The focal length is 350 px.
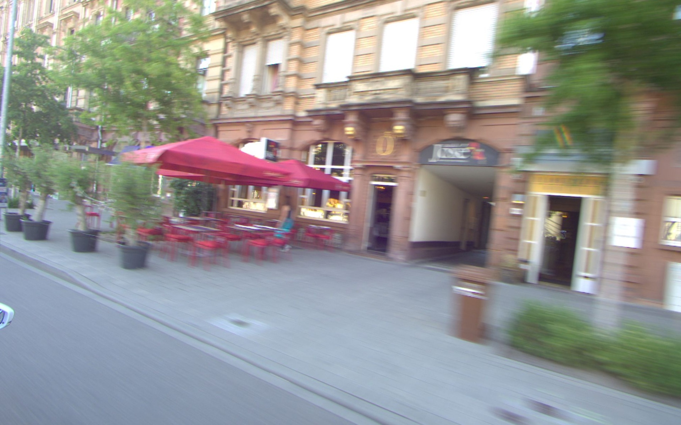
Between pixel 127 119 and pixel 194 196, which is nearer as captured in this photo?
pixel 127 119

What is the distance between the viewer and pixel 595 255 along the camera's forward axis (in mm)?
8831

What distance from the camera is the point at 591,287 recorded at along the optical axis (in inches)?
348

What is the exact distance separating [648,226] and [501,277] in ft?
11.0

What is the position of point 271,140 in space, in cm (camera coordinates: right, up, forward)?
(-263, 294, 1310)

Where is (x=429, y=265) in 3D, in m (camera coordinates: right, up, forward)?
(2.81, -1.33, 11.27)

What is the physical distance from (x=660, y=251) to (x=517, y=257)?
2936 millimetres

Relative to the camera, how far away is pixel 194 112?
9725 millimetres

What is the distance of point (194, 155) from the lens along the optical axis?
6.86 m

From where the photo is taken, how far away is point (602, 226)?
8.53m

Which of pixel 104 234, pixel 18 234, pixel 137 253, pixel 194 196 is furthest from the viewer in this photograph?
pixel 194 196

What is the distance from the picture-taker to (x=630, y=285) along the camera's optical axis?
8136mm

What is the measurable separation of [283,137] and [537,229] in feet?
29.9

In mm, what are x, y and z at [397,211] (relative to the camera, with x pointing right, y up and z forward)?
(1746, 322, 10945)

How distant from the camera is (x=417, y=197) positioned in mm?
11621

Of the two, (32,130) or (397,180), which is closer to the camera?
(397,180)

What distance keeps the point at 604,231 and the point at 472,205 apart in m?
11.0

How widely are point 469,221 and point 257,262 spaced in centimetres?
1435

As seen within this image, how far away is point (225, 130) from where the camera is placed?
1508 centimetres

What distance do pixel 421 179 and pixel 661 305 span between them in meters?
6.77

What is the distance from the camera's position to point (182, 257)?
792cm

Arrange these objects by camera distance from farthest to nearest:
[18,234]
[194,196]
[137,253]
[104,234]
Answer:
[194,196]
[104,234]
[18,234]
[137,253]

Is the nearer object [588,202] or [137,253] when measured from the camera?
[137,253]
